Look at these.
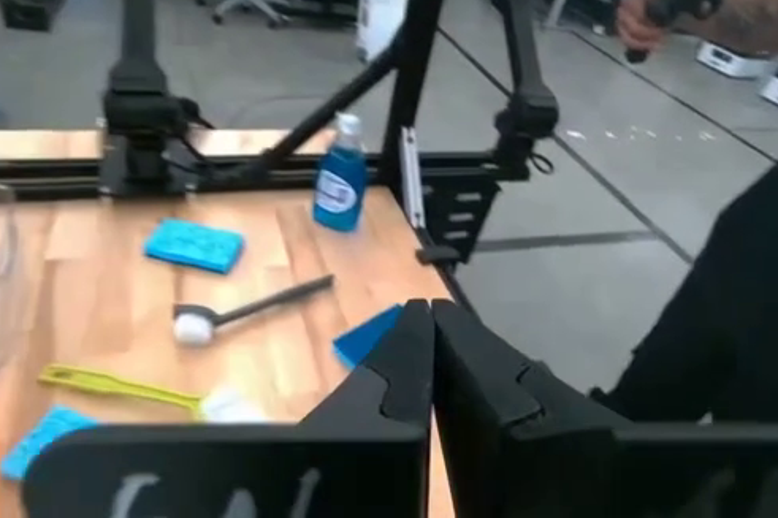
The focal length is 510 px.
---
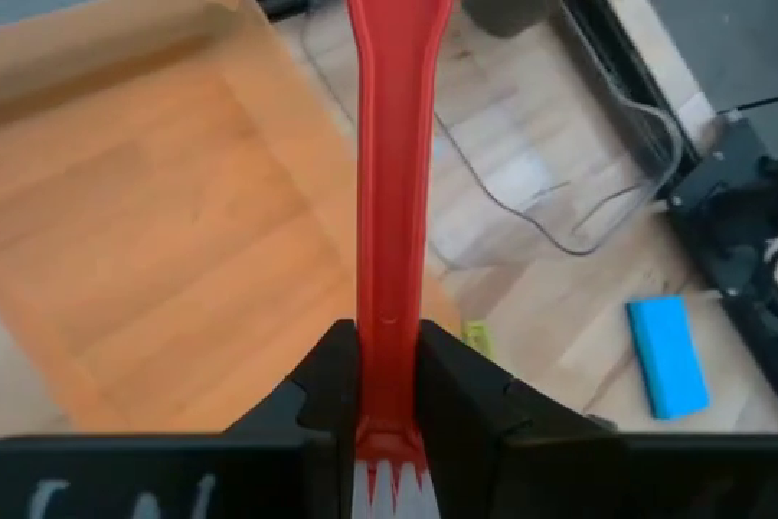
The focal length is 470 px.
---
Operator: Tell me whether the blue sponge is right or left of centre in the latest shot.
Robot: right
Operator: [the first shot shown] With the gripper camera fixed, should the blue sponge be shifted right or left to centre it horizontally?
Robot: right
